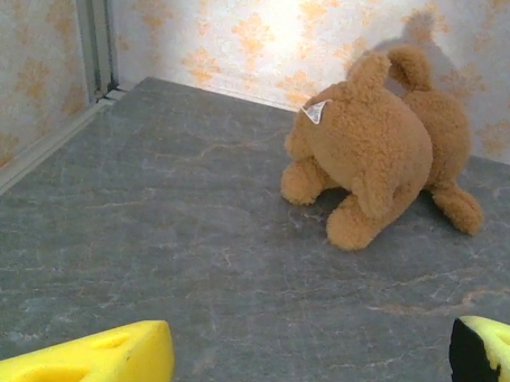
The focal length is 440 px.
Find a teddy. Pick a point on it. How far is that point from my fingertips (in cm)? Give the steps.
Where the fingertips would meet: pixel (309, 342), depth ≈ 9.4 cm
Teddy: pixel (362, 139), depth ≈ 37.9 cm
Ahead = object depth − fingertip depth = 37.9 − 9.4 = 28.5 cm
Right of the fingertips ≈ 4.9 cm
Down from the fingertips ≈ -6.9 cm
Straight-line distance = √(ahead² + right² + down²) = √(28.5² + 4.9² + (-6.9)²) = 29.7 cm
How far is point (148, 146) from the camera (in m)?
0.52
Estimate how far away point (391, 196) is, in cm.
39.4
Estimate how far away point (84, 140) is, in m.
0.50
